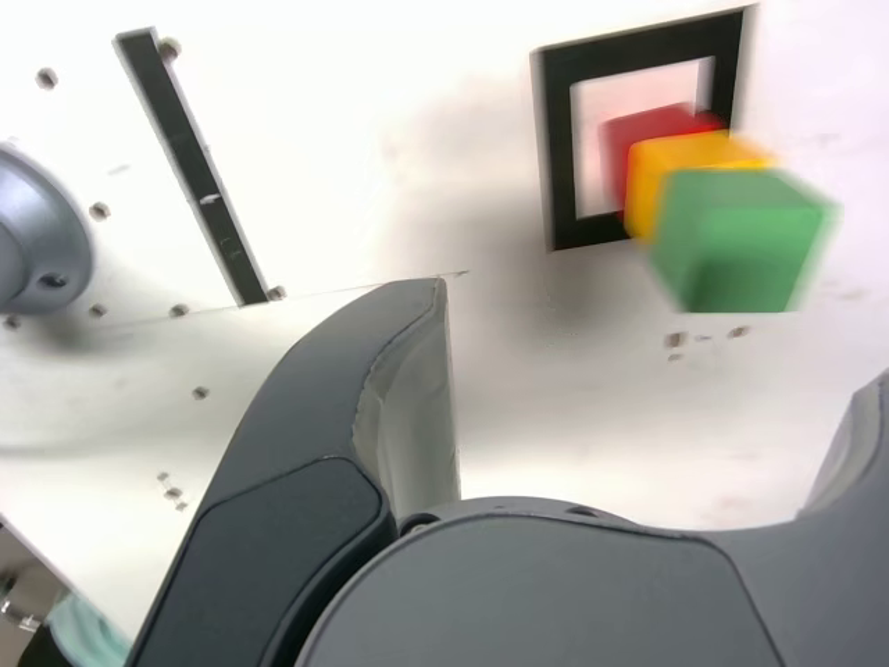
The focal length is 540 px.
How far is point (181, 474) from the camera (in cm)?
42.0
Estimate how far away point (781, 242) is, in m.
0.172
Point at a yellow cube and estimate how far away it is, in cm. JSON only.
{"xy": [656, 159], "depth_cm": 21.4}
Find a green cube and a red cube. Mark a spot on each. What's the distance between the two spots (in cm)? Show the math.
Green cube: at (736, 236), depth ≈ 17.3 cm
Red cube: at (677, 118), depth ≈ 25.3 cm
Difference in the image plane ≈ 7.2 cm
Depth difference = 25.3 − 17.3 = 8.0 cm
Distance = √(difference in the image plane² + depth difference²) = √(7.2² + 8.0²) = 10.8 cm
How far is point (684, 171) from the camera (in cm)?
19.9
